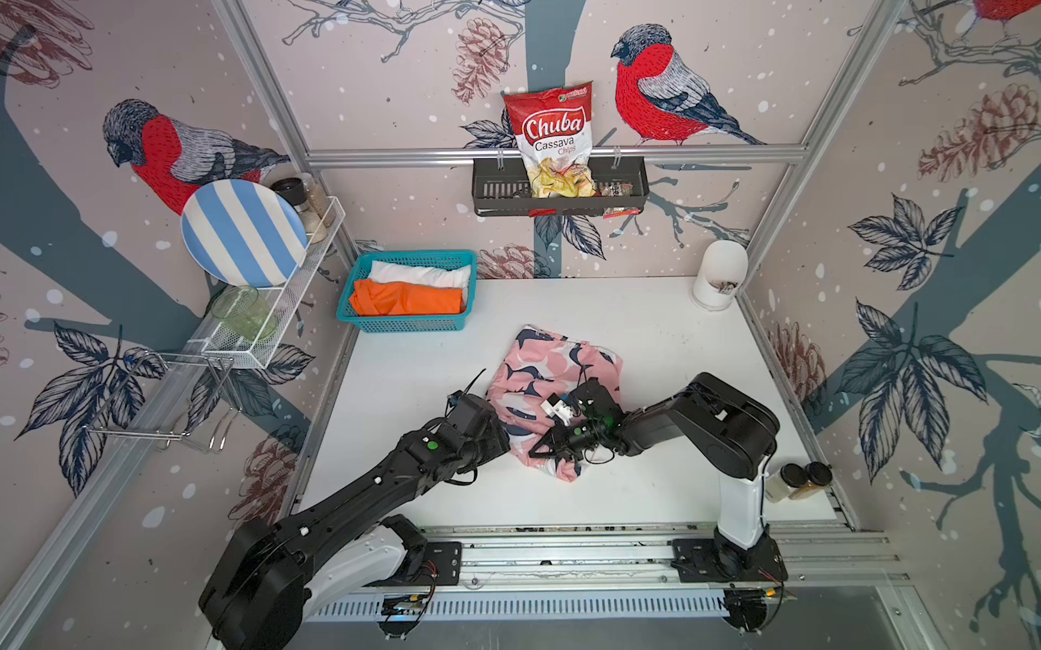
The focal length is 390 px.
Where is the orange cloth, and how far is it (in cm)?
(367, 297), 108.1 cm
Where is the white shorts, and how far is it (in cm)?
(458, 279), 113.9 cm
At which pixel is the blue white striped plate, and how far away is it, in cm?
(246, 234), 74.3 cm
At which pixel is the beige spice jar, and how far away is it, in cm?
(317, 197), 86.5 cm
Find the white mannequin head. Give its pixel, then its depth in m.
(725, 261), 1.121 m
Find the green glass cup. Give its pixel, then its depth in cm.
(241, 307), 72.0 cm
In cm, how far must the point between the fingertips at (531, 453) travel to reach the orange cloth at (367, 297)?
60.9
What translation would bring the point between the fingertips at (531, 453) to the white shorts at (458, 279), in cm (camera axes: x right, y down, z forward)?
-21.1, -41.1, 26.3
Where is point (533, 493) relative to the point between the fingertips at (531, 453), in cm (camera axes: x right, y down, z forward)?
0.4, 8.1, -1.5
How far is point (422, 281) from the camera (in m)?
1.16
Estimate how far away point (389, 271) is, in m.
1.16
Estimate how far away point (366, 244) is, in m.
1.18
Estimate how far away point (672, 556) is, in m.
0.77
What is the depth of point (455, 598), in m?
0.72
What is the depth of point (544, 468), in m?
0.84
